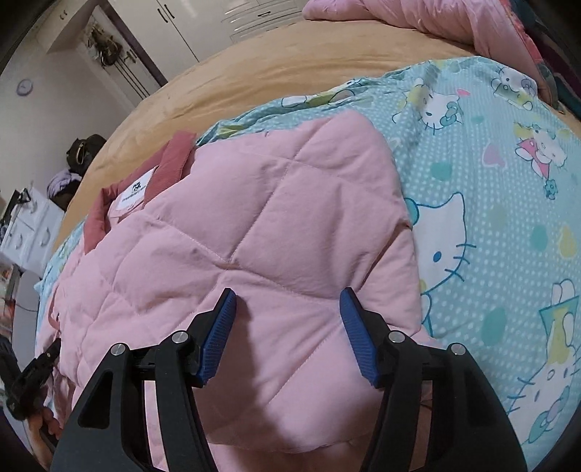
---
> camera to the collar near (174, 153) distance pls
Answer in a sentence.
From where the picture was taken, the collar near (174, 153) is about 219 mm away.
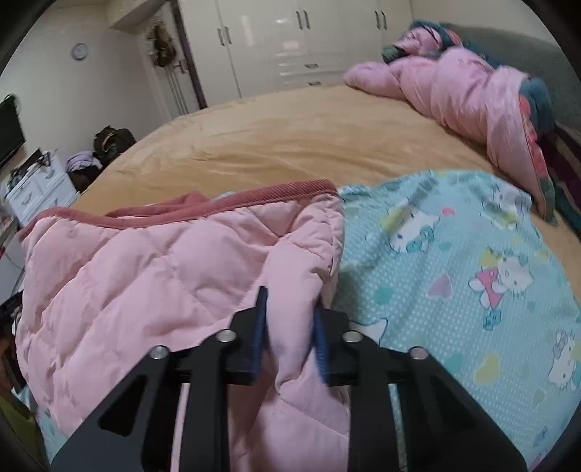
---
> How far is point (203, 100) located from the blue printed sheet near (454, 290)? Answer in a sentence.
Measured point to point, point (203, 100) and the blue printed sheet near (454, 290) are 2751 mm apart.
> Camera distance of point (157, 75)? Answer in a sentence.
Looking through the camera, point (157, 75) is about 2066 mm away.
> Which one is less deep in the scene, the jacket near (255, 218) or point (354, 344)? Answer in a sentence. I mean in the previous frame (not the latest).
Comparing how far the jacket near (255, 218) and point (354, 344) are from the camera, the nearer is point (354, 344).
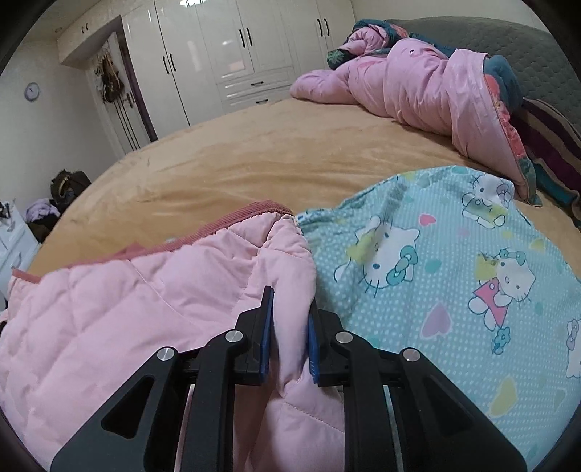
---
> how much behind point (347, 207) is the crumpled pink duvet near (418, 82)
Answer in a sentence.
In this image, the crumpled pink duvet near (418, 82) is behind point (347, 207) by roughly 84 mm.
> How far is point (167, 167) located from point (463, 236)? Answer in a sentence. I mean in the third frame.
The direct distance between point (167, 167) and point (463, 236) works out to 756 mm.
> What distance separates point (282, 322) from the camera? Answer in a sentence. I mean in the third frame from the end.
Point (282, 322) appears at a camera distance of 103 mm.
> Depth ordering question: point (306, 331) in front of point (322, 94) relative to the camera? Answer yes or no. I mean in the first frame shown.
Yes
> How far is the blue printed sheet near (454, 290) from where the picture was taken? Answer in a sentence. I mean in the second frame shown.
The distance between the lens and the blue printed sheet near (454, 290) is 185 mm.
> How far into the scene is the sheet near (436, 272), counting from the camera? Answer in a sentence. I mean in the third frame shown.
The sheet near (436, 272) lies at roughly 187 mm from the camera.
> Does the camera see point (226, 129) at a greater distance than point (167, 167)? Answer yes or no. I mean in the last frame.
Yes
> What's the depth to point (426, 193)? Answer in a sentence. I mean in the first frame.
The depth at point (426, 193) is 137 mm.
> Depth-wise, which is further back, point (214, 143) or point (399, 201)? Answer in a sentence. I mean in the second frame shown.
Between point (214, 143) and point (399, 201), the object deeper in the scene is point (214, 143).
